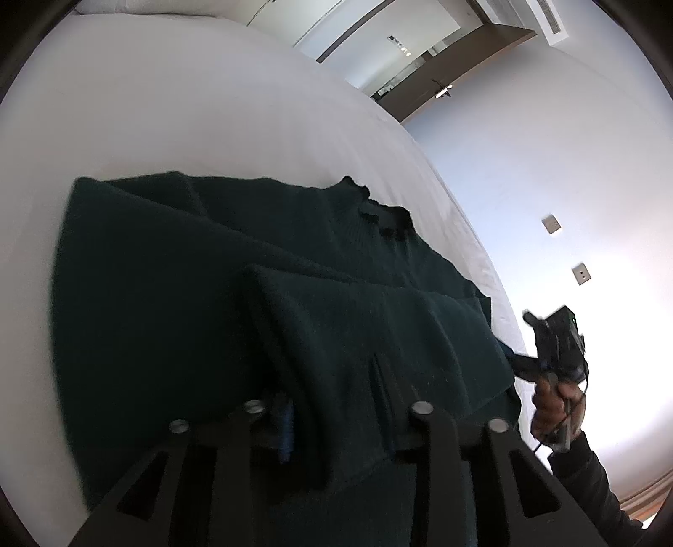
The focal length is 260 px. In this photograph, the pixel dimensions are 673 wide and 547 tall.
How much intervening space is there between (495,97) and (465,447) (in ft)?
6.963

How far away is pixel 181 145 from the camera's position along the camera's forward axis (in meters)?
0.138

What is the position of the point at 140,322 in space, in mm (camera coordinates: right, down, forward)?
(-82, 14, 85)

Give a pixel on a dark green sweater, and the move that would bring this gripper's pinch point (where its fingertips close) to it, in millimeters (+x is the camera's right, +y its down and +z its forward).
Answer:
(168, 295), offset (-74, -32, -34)

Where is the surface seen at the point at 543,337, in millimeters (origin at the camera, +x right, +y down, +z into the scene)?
(299, 69, 282)

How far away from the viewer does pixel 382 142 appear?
0.505 meters

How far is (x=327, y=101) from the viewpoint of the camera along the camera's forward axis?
43.2 centimetres

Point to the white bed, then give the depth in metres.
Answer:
(210,105), 0.180 metres

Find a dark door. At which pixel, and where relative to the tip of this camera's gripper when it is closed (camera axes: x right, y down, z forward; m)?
(442, 84), offset (0.797, -1.587, 1.243)

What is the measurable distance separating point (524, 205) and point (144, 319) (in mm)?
1571

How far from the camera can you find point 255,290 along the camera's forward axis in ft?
0.380

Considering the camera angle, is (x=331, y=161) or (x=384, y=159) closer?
(x=331, y=161)

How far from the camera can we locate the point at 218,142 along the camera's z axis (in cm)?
16.5

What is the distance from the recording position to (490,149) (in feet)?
4.129

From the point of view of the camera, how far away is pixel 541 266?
1.003 meters

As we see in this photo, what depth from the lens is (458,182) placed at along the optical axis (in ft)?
4.676

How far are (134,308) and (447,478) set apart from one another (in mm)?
126

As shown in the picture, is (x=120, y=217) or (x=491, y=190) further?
(x=491, y=190)

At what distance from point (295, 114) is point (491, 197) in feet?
4.557

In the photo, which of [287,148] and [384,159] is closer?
[287,148]
